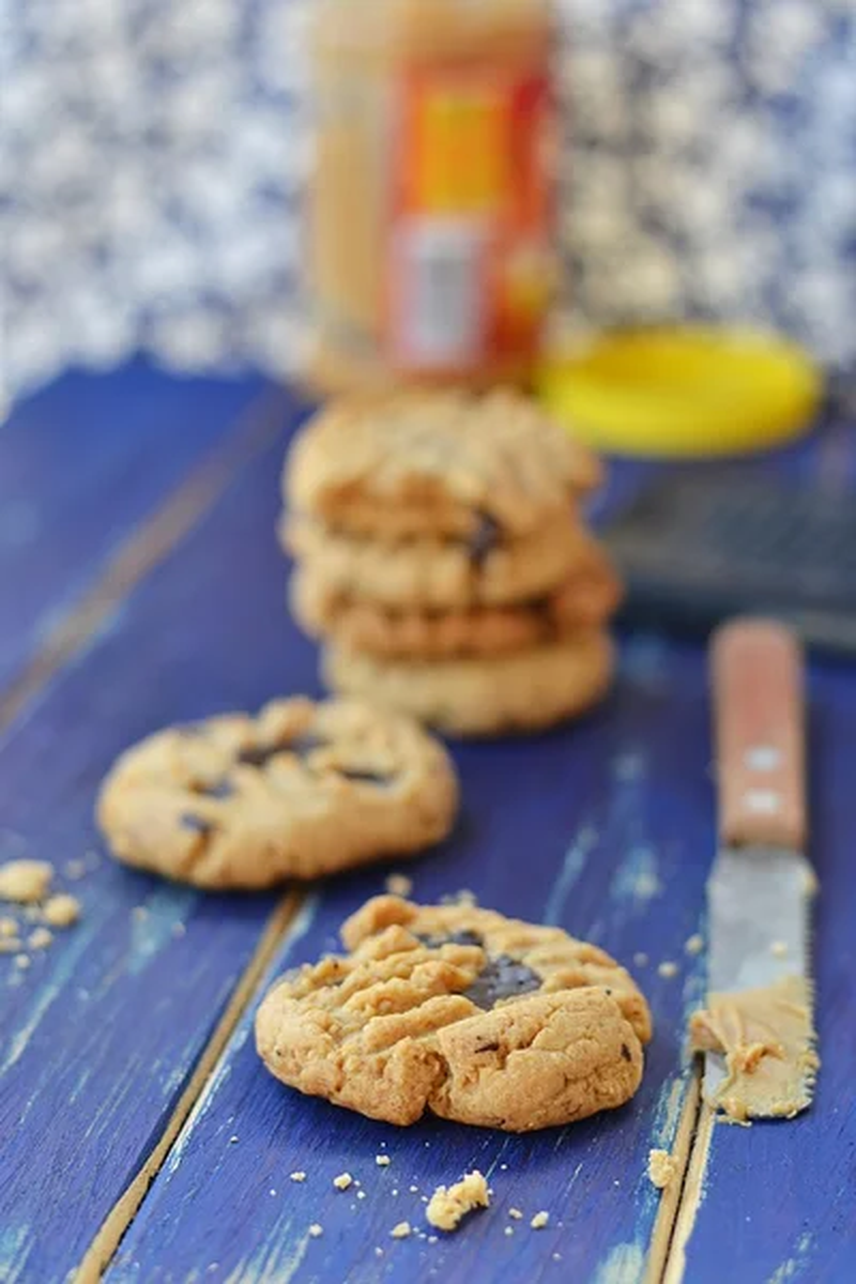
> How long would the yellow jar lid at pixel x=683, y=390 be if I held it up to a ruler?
3.5 inches
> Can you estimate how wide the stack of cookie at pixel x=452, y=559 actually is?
3.1 inches
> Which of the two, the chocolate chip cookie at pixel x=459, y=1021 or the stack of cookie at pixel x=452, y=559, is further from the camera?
the stack of cookie
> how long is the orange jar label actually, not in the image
3.7 inches
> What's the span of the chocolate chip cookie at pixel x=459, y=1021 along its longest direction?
2.9 inches
